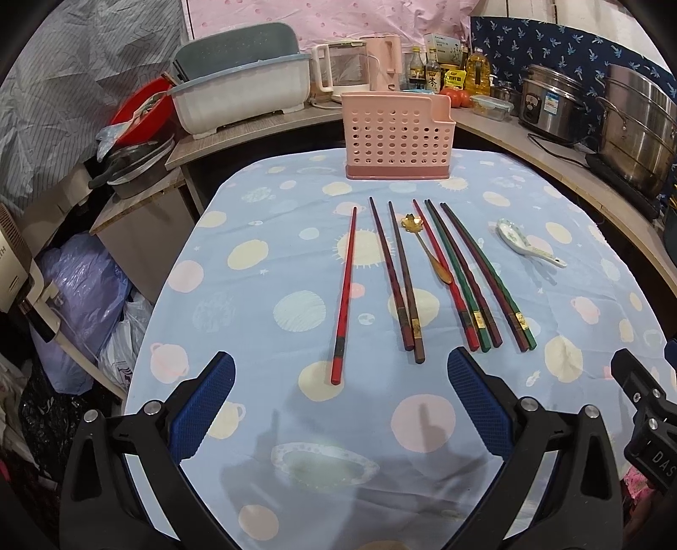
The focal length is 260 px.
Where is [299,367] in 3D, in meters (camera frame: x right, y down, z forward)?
(-0.032, 0.074, 0.197)

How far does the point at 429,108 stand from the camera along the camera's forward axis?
321 millimetres

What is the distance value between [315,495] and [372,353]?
12.0 cm

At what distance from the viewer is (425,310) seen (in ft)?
0.740

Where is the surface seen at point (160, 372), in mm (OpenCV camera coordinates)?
(-167, 91, 189)

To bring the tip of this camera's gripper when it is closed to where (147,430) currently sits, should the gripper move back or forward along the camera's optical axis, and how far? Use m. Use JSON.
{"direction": "back", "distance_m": 0.081}

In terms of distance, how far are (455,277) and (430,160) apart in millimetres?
239

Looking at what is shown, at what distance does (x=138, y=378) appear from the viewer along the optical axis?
0.180 meters

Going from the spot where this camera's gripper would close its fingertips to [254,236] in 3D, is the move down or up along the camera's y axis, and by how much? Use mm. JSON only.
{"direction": "up", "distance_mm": 84}

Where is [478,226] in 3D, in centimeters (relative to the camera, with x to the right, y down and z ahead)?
(18.6, -6.5, 30.7)

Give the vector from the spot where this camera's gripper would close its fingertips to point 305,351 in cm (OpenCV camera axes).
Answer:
(-2.8, 2.8, 7.6)

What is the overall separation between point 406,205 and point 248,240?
8.61 inches

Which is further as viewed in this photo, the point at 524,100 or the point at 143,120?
the point at 524,100

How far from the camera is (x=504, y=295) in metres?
0.222

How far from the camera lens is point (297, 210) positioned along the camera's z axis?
356 mm

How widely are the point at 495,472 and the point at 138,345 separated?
96.2 cm

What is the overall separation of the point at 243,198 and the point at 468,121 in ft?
2.200

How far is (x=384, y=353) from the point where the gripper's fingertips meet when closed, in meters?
0.084

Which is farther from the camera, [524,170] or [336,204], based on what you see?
[524,170]

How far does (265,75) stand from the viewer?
0.510 m

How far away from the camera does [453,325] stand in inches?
8.33

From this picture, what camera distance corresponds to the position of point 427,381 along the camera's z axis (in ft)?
0.588

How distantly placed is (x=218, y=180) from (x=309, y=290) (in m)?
0.570

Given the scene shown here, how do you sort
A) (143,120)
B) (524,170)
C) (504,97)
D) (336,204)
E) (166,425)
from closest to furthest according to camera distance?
1. (166,425)
2. (336,204)
3. (524,170)
4. (143,120)
5. (504,97)

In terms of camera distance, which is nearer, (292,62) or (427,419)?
(427,419)

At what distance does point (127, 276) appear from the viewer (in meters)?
0.666

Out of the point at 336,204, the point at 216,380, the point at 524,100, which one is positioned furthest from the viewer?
the point at 524,100
